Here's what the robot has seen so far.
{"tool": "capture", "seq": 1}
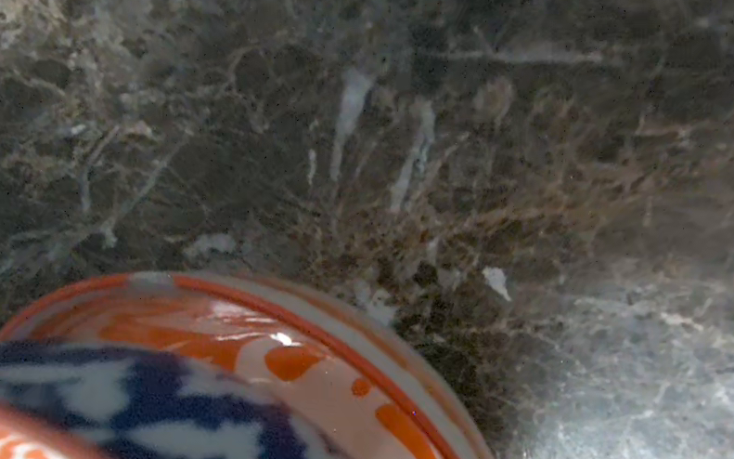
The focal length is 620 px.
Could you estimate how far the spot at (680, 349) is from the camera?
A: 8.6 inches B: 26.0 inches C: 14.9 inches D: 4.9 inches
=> D
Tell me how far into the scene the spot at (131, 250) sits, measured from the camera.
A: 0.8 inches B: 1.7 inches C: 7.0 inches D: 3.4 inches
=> C
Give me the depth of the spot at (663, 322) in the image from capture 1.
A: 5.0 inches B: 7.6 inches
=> A
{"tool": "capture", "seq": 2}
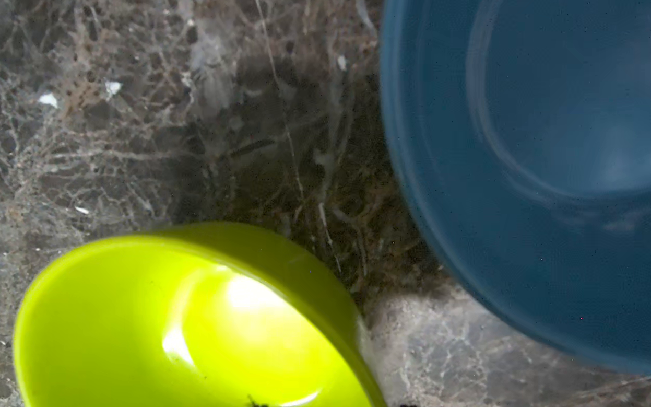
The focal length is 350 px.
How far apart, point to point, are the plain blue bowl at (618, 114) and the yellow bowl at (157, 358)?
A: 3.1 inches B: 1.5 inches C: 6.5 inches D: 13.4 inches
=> C
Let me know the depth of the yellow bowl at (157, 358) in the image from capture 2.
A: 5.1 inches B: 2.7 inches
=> A
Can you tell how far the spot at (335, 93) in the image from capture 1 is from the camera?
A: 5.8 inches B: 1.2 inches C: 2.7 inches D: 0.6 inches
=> A
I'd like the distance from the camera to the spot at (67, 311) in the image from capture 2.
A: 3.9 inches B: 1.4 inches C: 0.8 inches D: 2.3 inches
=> A
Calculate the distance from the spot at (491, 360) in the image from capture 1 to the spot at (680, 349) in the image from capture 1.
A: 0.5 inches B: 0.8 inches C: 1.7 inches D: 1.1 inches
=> C
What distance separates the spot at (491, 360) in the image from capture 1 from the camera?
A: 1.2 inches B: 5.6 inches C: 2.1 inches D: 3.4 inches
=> B
